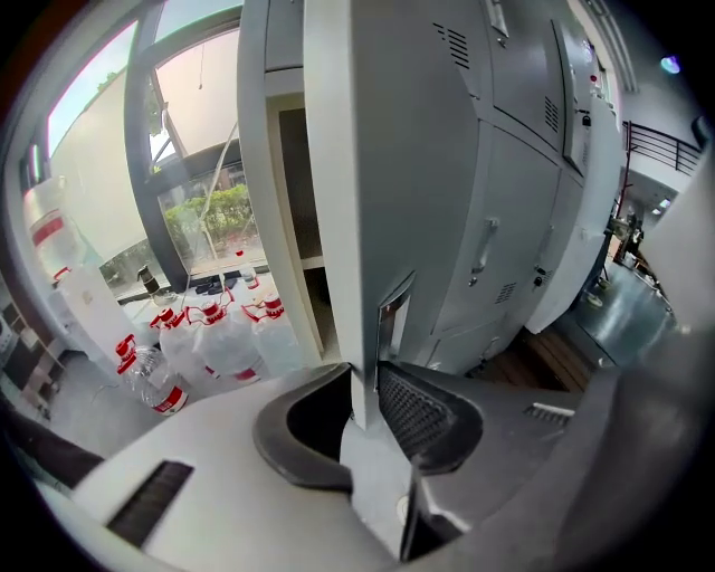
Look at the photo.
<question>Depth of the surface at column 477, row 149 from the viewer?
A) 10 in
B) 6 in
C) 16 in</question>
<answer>B</answer>
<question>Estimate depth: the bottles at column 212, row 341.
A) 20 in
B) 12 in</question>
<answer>A</answer>
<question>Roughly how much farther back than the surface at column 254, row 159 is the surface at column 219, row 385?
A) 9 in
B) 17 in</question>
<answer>B</answer>
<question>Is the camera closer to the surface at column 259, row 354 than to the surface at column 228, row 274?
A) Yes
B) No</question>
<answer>A</answer>
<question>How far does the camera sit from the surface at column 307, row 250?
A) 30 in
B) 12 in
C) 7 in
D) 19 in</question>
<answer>B</answer>
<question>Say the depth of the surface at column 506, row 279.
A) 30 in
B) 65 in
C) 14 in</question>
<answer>C</answer>
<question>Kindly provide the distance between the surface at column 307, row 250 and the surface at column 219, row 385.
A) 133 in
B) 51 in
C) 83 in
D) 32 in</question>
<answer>D</answer>
